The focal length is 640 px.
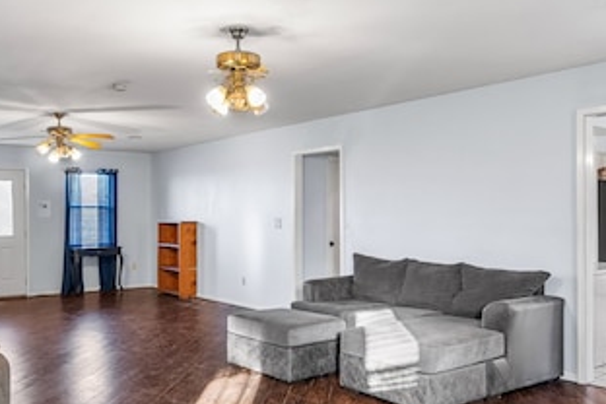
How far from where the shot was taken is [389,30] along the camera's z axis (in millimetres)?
3946

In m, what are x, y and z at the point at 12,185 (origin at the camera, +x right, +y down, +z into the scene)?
(-4.51, -0.26, 9.60)

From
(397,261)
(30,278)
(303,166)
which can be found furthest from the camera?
(30,278)

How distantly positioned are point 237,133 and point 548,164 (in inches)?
177

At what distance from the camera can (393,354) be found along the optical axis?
4.38 metres

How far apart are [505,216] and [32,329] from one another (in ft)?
17.1

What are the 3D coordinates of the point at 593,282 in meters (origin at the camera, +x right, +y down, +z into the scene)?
(2.20, 0.61, 4.99)

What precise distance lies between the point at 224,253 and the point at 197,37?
552cm

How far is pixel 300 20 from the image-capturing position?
3.71m

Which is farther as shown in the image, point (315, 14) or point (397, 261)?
point (397, 261)

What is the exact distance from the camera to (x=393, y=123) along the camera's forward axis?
257 inches

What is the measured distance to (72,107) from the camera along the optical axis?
642 centimetres

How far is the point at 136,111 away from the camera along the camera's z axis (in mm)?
6715

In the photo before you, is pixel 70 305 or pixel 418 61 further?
pixel 70 305

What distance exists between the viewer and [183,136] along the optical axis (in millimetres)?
8907

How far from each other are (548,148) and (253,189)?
14.2ft

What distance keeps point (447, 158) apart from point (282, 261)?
116 inches

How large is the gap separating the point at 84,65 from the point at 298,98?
2137mm

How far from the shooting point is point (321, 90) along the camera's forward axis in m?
5.76

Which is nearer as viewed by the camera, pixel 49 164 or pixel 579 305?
pixel 579 305

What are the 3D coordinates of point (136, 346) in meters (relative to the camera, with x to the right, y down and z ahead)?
(-1.65, 1.43, 6.20)

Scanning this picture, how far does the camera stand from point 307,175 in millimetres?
8409

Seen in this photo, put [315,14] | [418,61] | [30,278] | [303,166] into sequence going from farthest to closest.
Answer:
1. [30,278]
2. [303,166]
3. [418,61]
4. [315,14]
